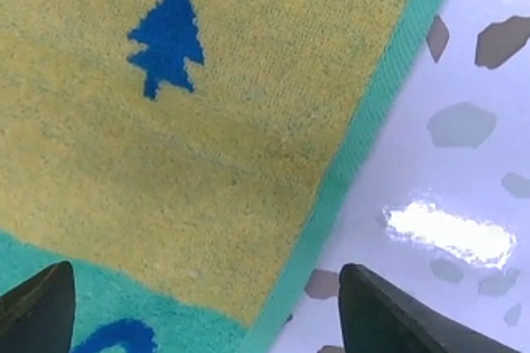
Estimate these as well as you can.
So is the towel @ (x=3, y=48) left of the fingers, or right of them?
left

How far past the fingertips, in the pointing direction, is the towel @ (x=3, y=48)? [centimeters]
9.0

